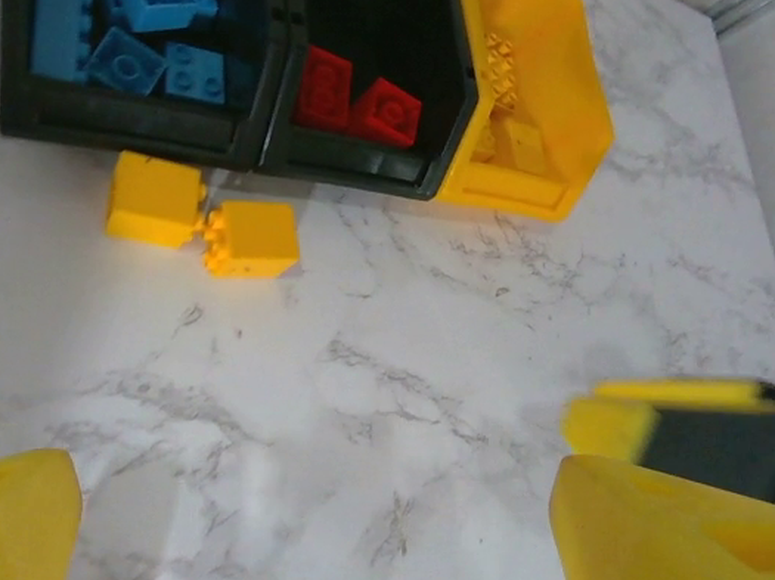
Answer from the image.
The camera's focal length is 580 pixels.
### If I want to set a napkin beside the red lego at (386, 114) on the side away from the small yellow plastic studded brick at (250, 238), which side of the red lego at (386, 114) is that in the image, left or right?
Right.

### Assuming grippers parked at each side edge of the image and the closer one picks things up, will the left gripper pick up the yellow bin at (539, 136)?
No.

### Does the part of the yellow bin at (539, 136) fall inside the left half of the frame?
No.

### Suppose someone exchanges the positions of the small yellow plastic studded brick at (250, 238) and the red lego at (386, 114); where would the small yellow plastic studded brick at (250, 238) sit relative to the red lego at (386, 114) in the photo, left or right?
Right.

